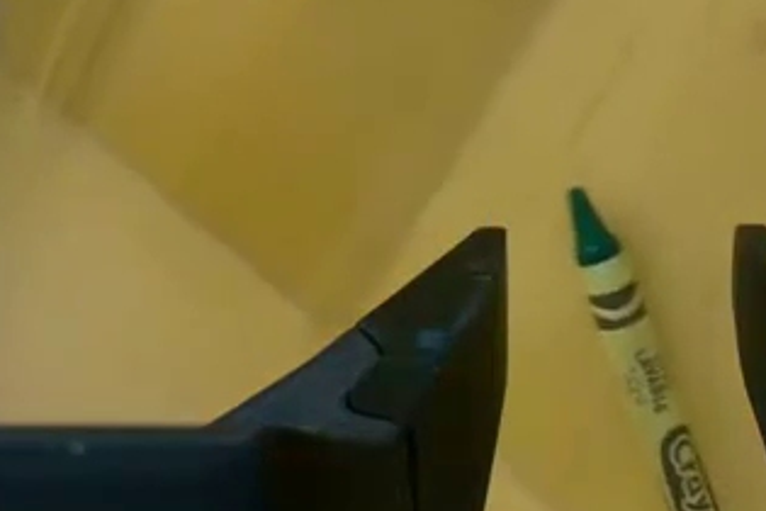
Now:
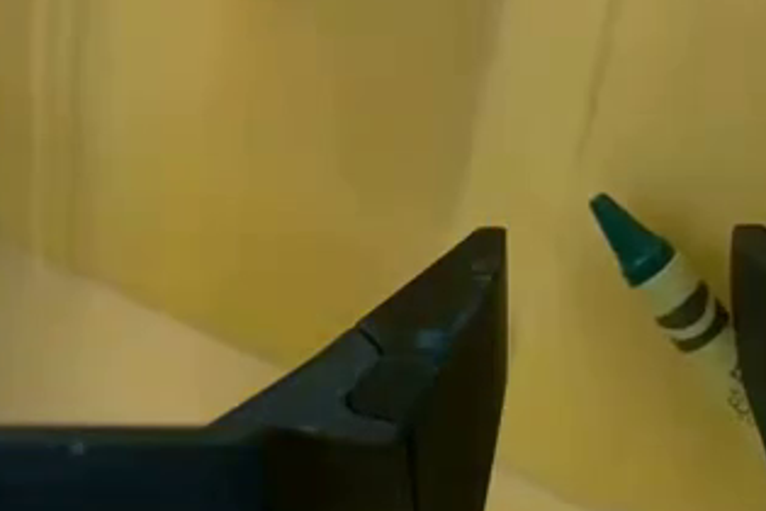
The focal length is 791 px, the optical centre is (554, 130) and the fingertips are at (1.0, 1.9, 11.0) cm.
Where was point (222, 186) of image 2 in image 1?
[246, 87]
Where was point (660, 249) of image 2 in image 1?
[610, 243]
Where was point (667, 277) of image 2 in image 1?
[611, 266]
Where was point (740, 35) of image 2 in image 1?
[715, 99]
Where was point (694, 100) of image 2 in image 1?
[667, 136]
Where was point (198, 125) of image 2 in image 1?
[244, 29]
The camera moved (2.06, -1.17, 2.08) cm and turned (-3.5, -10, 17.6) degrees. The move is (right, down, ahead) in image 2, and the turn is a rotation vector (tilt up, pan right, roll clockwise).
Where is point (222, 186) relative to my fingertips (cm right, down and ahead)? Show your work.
Match in image 1: (246, 87)
Lens distortion: small
Without the rotation = (246, 87) rotated by (3.5, 10, -17.6) degrees = (388, 113)
Disparity in x = 388 − 222 = 166 px
Pixels from centre = 388 − 554 = -166 px
Depth = (focal length × move right − pixels from centre × move ahead) ÷ disparity = (791 × 2.06 − (-166) × 2.08) ÷ 166 = (1629.46 − (-345.28)) ÷ 166 = 1974.74 ÷ 166 = 11.9 cm
Right of the camera = (x − centre x) × depth ÷ focal length = (222 − 554) × 11.9 ÷ 791 = -5.0 cm
Down from the camera = (y − centre y) × depth ÷ focal length = (186 − 130) × 11.9 ÷ 791 = 0.8 cm
Offset = (right, down, depth) − fingertips = (-5.0, 0.8, 11.9) − (1.0, 1.9, 11.0) = (-6.0, -1.1, 0.9) cm
If I closed now, would that point be between the fingertips? no
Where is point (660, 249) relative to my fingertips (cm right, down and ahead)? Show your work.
Match in image 1: (610, 243)
Lens distortion: small
Without the rotation = (610, 243) rotated by (3.5, 10, -17.6) degrees = (774, 153)
Disparity in x = 774 − 660 = 114 px
Pixels from centre = 774 − 554 = 220 px
Depth = (focal length × move right − pixels from centre × move ahead) ÷ disparity = (791 × 2.06 − 220 × 2.08) ÷ 114 = (1629.46 − 457.6) ÷ 114 = 1171.86 ÷ 114 = 10.3 cm
Right of the camera = (x − centre x) × depth ÷ focal length = (660 − 554) × 10.3 ÷ 791 = 1.4 cm
Down from the camera = (y − centre y) × depth ÷ focal length = (249 − 130) × 10.3 ÷ 791 = 1.5 cm
Offset = (right, down, depth) − fingertips = (1.4, 1.5, 10.3) − (1.0, 1.9, 11.0) = (0.4, -0.4, -0.7) cm
If I closed now, would that point be between the fingertips? yes
